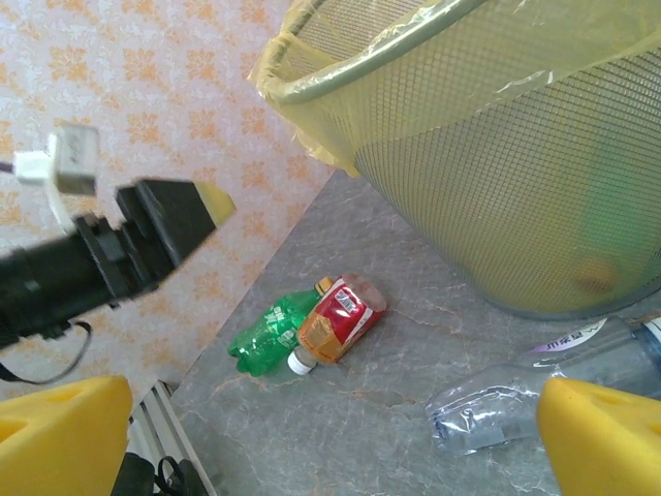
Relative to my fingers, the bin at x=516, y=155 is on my right.
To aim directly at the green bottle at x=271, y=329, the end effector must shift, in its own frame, down.
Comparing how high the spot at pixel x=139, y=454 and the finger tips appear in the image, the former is lower.
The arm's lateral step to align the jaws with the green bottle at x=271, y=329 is 3.1 in left.
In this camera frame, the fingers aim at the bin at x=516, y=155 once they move up.
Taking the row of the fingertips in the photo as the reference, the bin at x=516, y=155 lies above it.
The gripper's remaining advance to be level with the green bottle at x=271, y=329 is 13.0 in.
